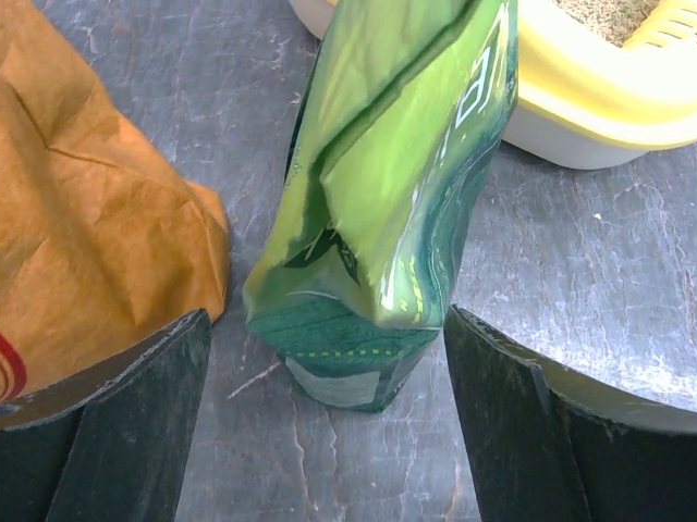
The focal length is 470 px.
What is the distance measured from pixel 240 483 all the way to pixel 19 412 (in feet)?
0.81

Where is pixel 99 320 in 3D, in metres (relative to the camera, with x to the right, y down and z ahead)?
(-0.127, 0.030, 0.234)

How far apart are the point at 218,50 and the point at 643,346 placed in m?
0.41

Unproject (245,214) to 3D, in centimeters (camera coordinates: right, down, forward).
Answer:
(-7.9, -3.5, 35.7)

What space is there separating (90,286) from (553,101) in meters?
0.27

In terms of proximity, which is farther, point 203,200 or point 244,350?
point 203,200

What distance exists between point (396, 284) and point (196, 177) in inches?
11.21

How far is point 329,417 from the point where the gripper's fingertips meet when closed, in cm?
17.1

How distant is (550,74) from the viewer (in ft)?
0.89

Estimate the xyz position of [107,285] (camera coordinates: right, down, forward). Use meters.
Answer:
(-0.128, 0.013, 0.244)

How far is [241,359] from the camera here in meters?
0.32

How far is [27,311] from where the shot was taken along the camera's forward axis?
0.20 m

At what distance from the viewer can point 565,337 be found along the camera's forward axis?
0.31m

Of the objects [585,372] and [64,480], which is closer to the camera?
[64,480]

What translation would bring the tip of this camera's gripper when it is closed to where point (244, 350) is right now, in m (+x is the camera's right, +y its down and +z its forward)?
(-0.065, 0.042, 0.169)

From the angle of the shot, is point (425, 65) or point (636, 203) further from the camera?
point (636, 203)

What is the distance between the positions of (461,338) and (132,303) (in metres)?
0.20

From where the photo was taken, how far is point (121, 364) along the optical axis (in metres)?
0.10

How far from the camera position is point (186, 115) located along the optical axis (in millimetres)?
394

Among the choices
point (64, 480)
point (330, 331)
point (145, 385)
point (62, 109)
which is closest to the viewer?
point (64, 480)

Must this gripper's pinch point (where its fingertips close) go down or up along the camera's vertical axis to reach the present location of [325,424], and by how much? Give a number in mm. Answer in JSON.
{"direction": "down", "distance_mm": 86}

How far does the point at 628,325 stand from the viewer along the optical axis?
0.31 m

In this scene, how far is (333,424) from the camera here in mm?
299

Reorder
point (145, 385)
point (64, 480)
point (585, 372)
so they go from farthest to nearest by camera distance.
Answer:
1. point (585, 372)
2. point (145, 385)
3. point (64, 480)

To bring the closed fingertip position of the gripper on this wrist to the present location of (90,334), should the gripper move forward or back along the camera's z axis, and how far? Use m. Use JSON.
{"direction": "forward", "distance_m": 0.084}

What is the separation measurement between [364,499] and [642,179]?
297 mm

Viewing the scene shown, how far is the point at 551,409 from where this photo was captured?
81mm
